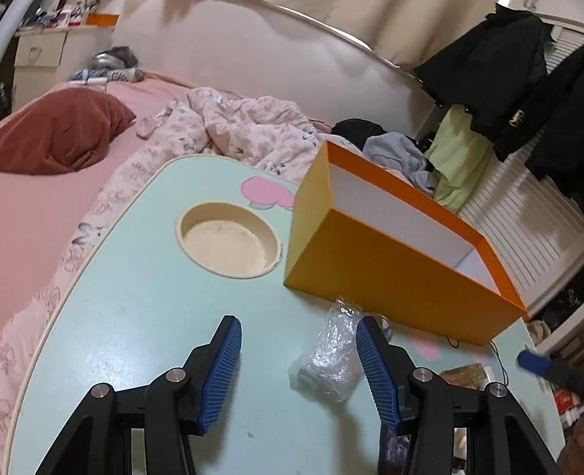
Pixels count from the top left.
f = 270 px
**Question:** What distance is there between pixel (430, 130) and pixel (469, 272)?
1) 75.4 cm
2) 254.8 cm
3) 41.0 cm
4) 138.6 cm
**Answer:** 4

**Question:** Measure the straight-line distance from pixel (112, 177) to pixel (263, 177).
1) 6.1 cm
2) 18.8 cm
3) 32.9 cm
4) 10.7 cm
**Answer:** 3

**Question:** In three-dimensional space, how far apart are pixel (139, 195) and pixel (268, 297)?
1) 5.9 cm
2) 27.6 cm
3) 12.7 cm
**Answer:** 3

